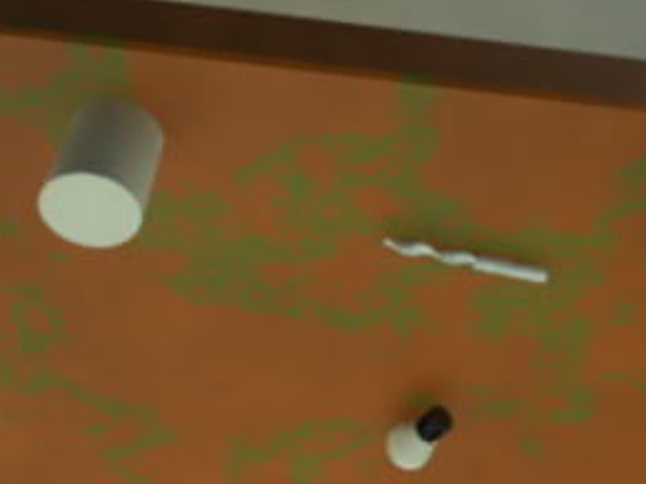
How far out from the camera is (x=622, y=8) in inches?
39.75

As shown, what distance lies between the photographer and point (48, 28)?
0.890 feet

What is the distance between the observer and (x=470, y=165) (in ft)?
0.981

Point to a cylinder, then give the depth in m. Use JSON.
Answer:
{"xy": [103, 173], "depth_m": 0.262}

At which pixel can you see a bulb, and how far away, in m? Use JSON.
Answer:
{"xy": [417, 437], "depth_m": 0.389}

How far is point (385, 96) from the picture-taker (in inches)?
11.01

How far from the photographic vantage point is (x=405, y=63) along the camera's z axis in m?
0.280

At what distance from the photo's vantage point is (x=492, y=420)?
40.3 cm
